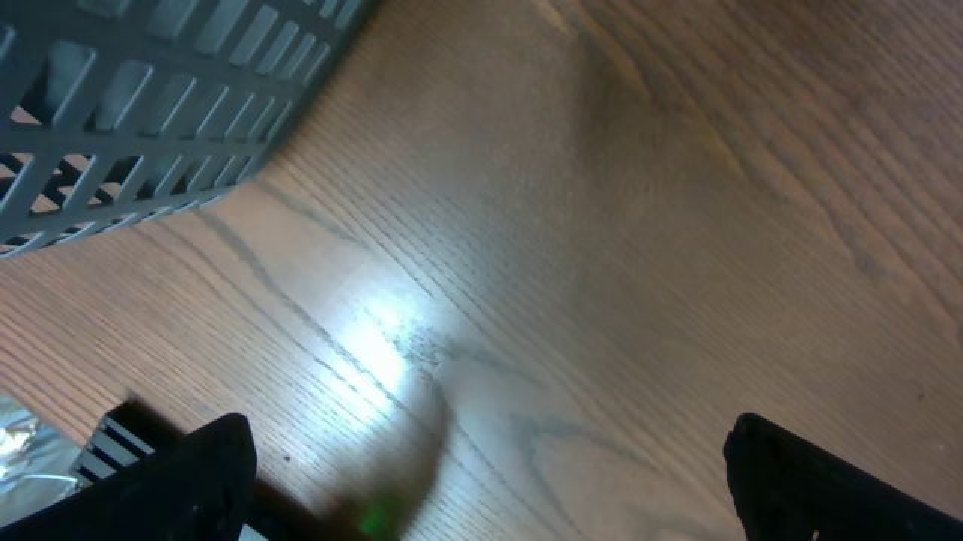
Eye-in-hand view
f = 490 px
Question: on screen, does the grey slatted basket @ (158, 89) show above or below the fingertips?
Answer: above

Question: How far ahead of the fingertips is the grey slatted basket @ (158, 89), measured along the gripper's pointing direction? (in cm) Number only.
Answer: 10.6

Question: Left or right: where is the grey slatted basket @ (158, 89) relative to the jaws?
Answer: left

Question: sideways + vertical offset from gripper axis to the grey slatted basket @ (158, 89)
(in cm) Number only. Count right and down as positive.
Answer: [-11.2, -5.5]

